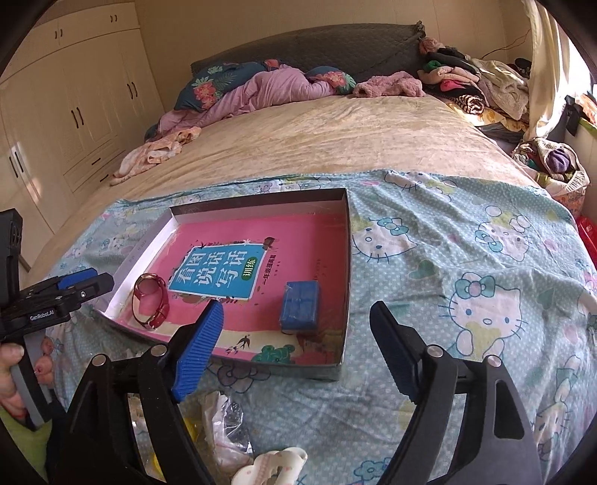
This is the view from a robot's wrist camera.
**Wider than 7cm? I mean the small blue box near (301, 295). Reply YES or NO.**
NO.

**Please tell me whether the plastic bag near (227, 435) or the light-blue cartoon-print quilt near (485, 266) is farther from the camera.**
The light-blue cartoon-print quilt sits farther back.

